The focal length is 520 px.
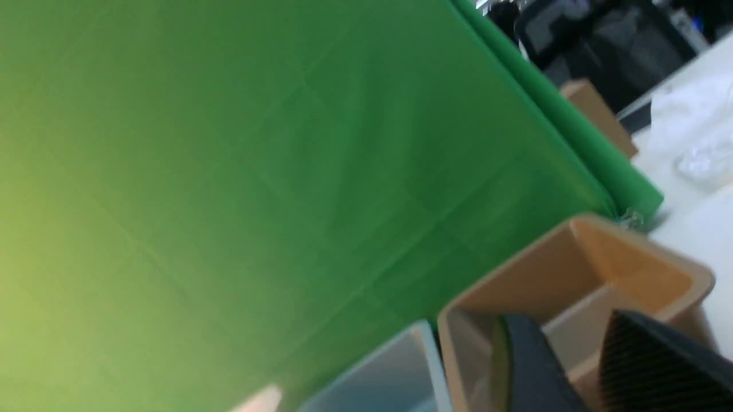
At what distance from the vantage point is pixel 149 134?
630 mm

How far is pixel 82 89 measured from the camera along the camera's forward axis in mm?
613

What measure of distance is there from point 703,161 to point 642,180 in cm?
11.9

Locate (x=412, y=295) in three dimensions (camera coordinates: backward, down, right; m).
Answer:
(-0.681, 0.105, 0.045)

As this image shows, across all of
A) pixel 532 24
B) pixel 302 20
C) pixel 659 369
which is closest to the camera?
pixel 659 369

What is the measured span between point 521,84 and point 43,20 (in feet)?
1.829

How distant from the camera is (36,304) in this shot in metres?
0.710

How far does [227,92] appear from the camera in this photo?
0.614 metres

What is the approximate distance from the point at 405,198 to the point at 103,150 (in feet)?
1.226

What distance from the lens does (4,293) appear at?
71.0 cm

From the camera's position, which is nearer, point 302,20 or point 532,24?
point 302,20

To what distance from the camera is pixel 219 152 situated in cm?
63.4

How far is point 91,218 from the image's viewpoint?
66.5cm

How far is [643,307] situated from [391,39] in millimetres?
397

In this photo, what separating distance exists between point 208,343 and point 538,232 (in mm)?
460

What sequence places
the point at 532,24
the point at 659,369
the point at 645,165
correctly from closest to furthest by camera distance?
the point at 659,369
the point at 645,165
the point at 532,24

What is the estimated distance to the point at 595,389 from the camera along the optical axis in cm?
38.0

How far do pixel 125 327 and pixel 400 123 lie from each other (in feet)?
1.513

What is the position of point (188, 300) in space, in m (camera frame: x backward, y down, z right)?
(-0.692, 0.113, -0.251)

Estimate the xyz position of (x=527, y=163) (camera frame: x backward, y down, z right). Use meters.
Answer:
(-0.623, -0.062, 0.179)

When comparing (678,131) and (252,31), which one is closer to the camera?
(252,31)

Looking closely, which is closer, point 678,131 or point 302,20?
point 302,20

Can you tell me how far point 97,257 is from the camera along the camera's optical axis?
2.233 ft
